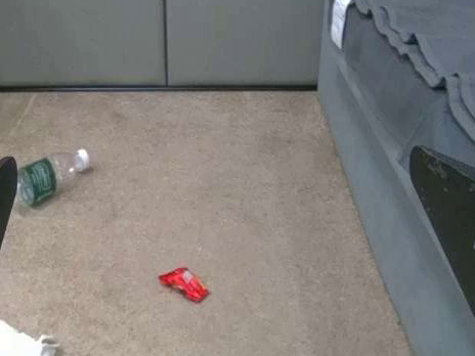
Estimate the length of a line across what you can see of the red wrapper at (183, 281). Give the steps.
Actual size ≈ 7.1 cm
Edges: (168, 272), (207, 295)
Size in the image = √((207 − 168)² + (295 − 272)²) = 45 px
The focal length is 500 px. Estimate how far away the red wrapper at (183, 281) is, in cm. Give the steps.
Depth = focal length × actual size / size in the image = 500 × 7.1 / 45 = 78.9 cm
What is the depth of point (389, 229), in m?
0.727
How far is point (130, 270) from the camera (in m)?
0.828
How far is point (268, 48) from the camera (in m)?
1.290
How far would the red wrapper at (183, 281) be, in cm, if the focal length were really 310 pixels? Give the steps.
Depth = focal length × actual size / size in the image = 310 × 7.1 / 45 = 48.9 cm
